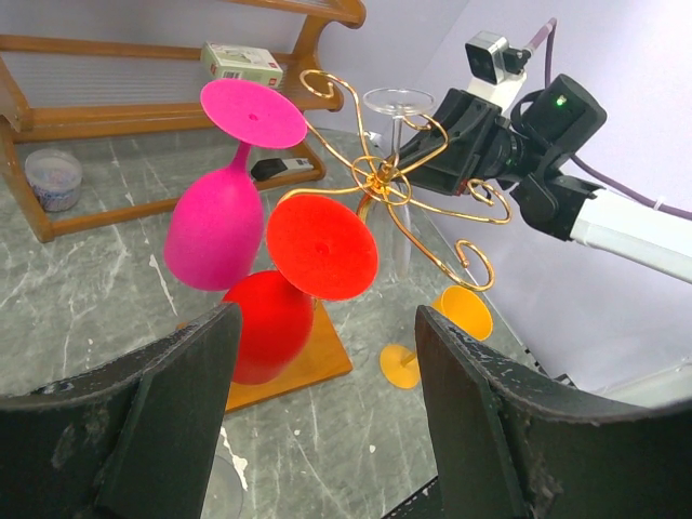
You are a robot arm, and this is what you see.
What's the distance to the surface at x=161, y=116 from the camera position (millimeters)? roughly 528 mm
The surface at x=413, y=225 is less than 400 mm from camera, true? no
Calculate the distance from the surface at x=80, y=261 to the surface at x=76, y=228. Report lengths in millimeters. roughly 45 mm
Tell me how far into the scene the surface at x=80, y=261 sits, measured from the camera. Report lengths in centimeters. roughly 52.9 cm
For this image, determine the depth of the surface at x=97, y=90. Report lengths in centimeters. roughly 58.7 cm
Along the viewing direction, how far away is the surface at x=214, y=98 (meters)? roughly 0.283 m
